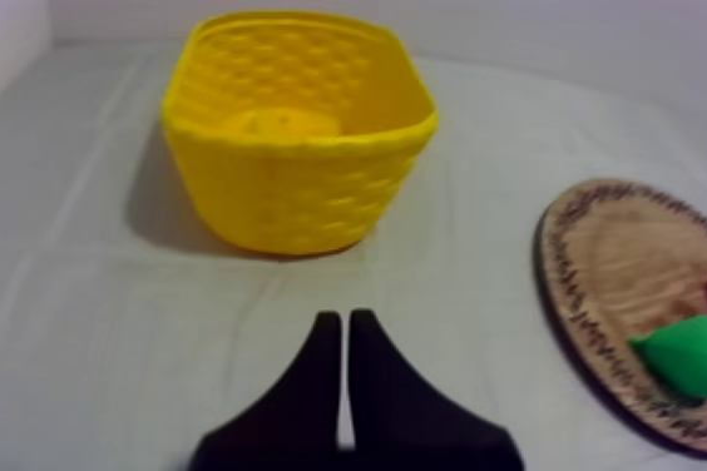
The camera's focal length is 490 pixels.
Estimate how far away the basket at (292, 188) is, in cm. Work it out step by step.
True span ≈ 18.0 cm
Edge pixels: (164, 133), (434, 133)
Span in pixels = 434 - 164 = 270 px
Distance = focal length × true span / span in pixels = 490 × 18.0 / 270 = 32.7 cm
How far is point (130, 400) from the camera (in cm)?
27.7
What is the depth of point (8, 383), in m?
0.27
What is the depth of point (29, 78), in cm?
55.1
